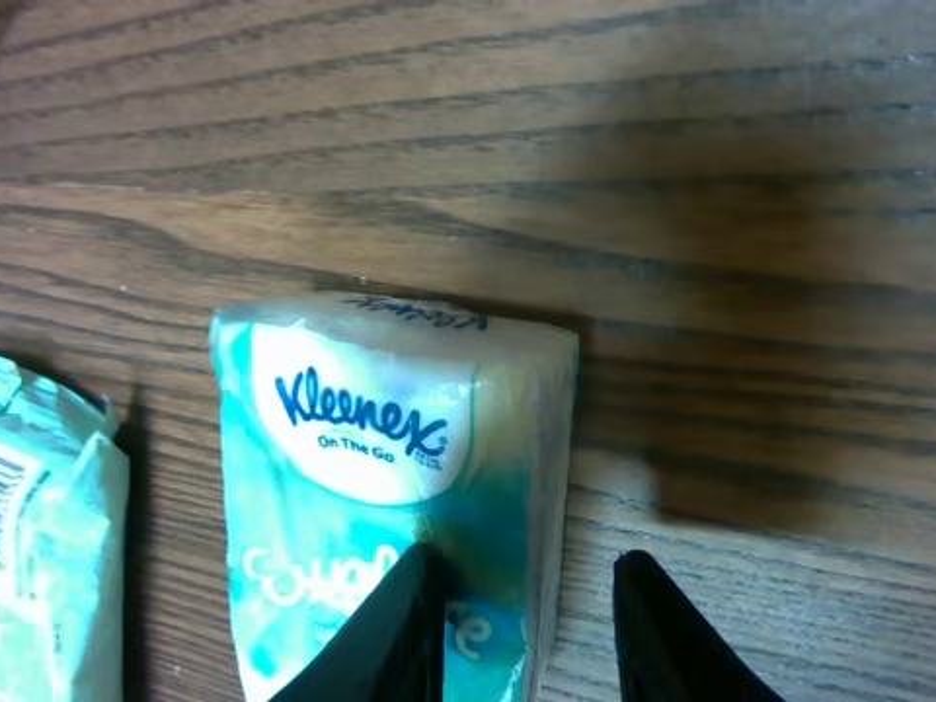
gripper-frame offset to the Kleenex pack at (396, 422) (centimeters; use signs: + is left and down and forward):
2.0, -2.7, 0.1
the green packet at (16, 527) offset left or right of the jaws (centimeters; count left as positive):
10.5
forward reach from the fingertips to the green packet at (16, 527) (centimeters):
2.5
